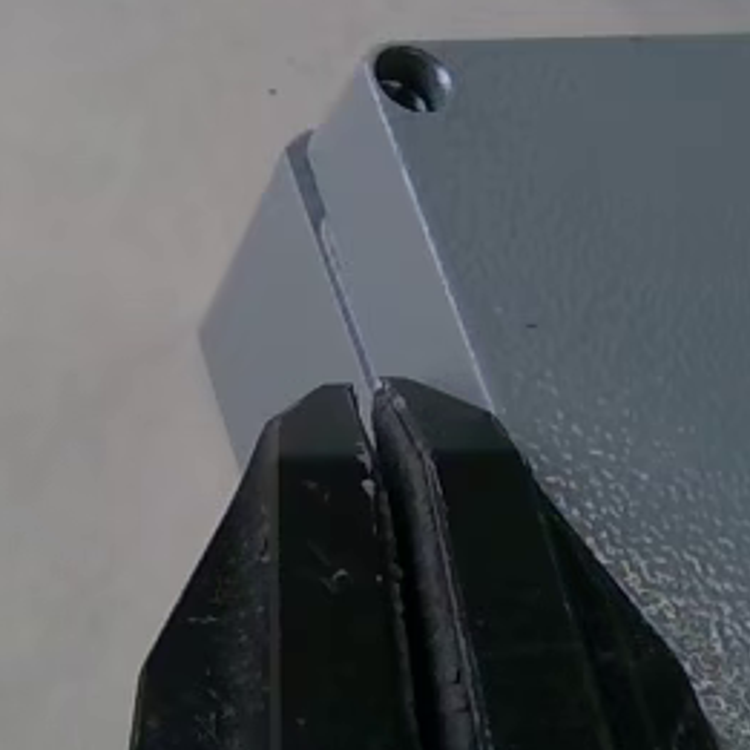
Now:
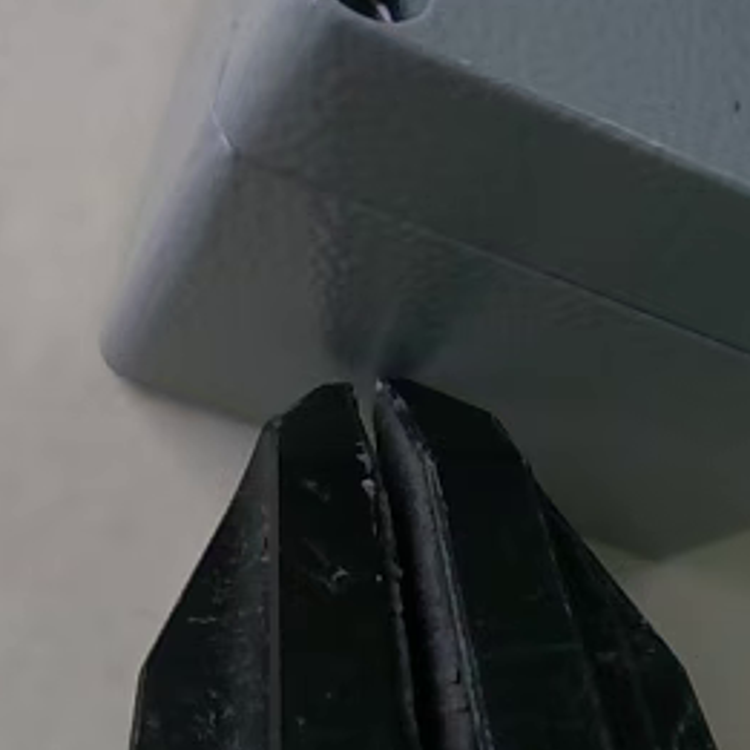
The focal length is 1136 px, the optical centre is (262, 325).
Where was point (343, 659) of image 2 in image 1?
on the gripper
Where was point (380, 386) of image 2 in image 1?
on the gripper
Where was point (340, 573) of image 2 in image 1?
on the gripper
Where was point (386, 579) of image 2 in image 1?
on the gripper
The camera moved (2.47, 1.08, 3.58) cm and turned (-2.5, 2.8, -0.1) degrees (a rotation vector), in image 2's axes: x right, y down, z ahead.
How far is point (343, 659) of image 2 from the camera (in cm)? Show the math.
Same point in image 1: it moves with the camera, so can't triangulate
Estimated depth ~ 6.4 cm
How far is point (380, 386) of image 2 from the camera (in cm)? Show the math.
Same point in image 1: it moves with the camera, so can't triangulate
Estimated depth ~ 9.4 cm
